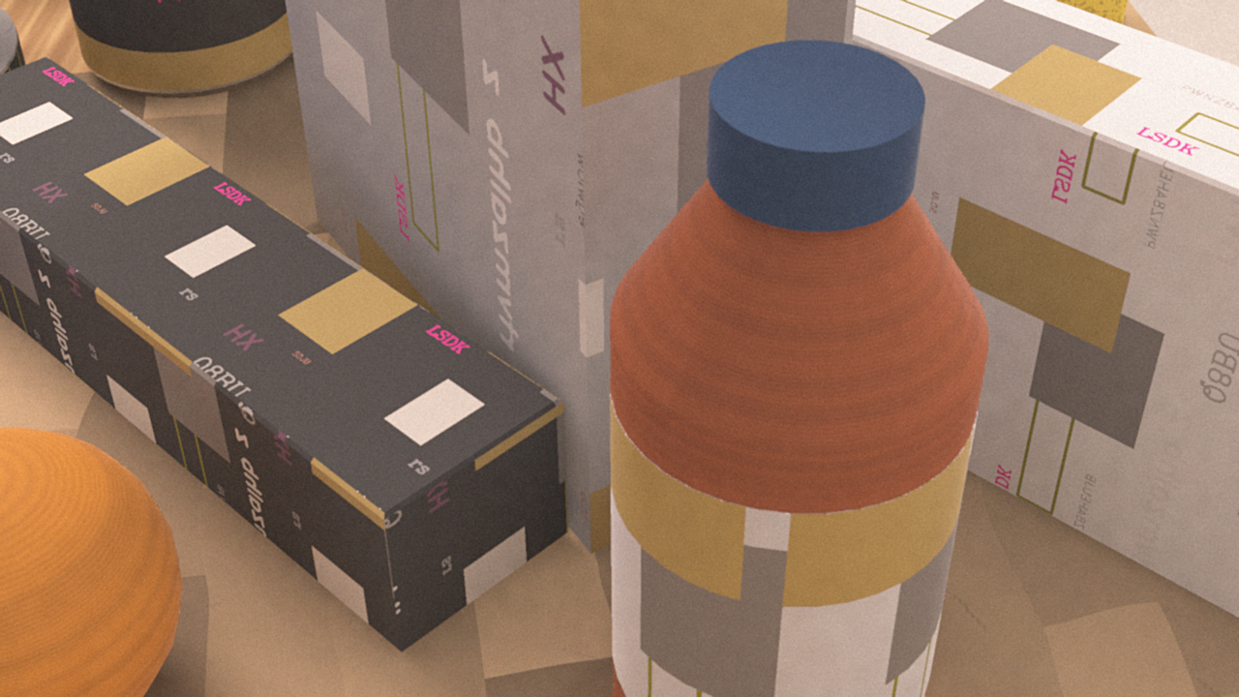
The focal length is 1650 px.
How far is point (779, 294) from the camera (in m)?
0.23
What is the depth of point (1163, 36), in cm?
232.7
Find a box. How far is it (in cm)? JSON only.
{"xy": [272, 362], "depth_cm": 33.2}
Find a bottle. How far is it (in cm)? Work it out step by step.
Pixel: (792, 398)
Edges: (610, 368), (984, 368)
Span in pixels = 984 - 610 = 374 px
True span: about 5.6 cm
Depth = focal length * true span / span in pixels = 1650 * 5.6 / 374 = 24.7 cm
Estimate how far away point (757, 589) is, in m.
0.25
